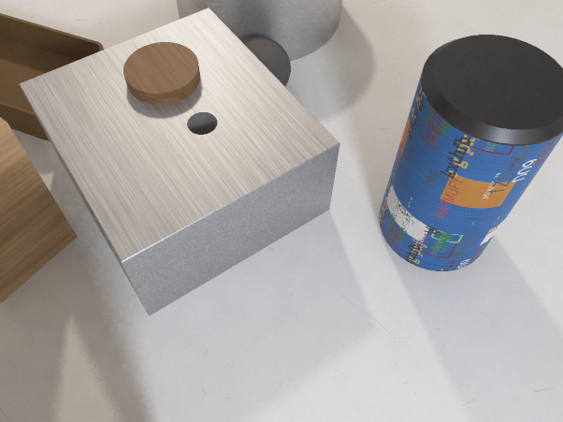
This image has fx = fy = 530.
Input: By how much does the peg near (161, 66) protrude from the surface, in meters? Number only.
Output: 0.009
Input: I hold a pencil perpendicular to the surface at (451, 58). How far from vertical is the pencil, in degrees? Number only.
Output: 0
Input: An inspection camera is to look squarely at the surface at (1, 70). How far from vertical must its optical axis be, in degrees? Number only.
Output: 0
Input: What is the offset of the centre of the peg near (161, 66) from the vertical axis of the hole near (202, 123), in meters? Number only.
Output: 0.043
